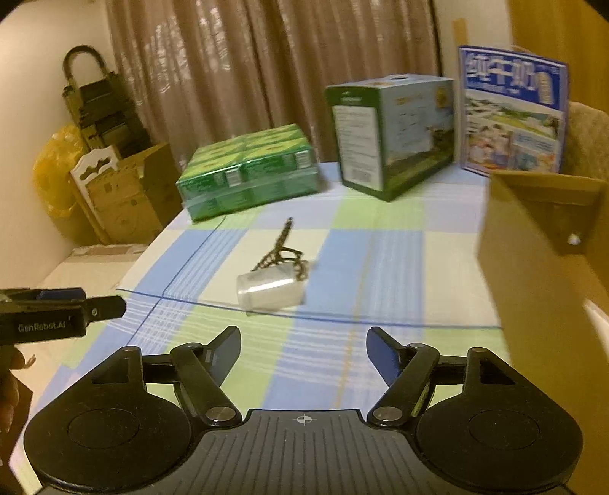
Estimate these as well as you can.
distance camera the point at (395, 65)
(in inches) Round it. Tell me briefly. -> The point at (395, 65) sits about 41 inches away.
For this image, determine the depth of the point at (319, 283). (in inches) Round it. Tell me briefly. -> It's roughly 14 inches from the lens.
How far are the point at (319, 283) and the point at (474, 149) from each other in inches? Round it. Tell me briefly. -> About 18 inches.
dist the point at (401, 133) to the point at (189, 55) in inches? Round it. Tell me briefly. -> approx 57 inches
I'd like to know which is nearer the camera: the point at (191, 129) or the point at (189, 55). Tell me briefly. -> The point at (189, 55), I think.
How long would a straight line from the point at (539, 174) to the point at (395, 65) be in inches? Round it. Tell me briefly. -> Roughly 46 inches.
